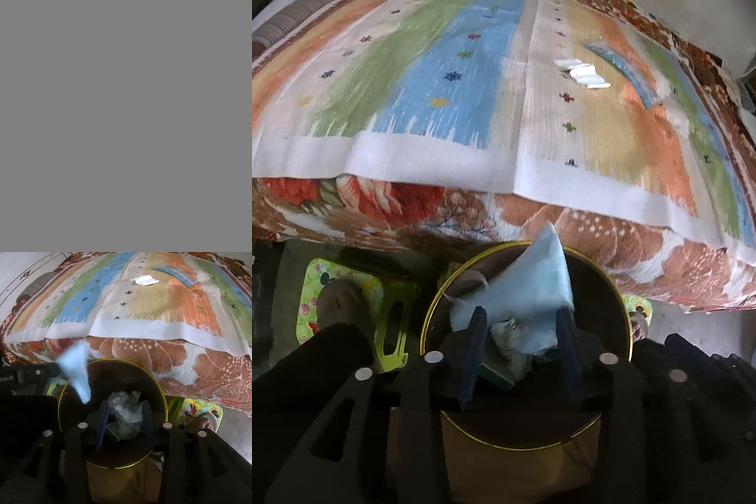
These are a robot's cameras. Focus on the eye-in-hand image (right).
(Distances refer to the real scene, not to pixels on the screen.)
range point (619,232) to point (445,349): 215 millimetres
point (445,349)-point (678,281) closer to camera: Point (445,349)
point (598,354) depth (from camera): 79 millimetres
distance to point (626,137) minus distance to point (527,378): -134 millimetres
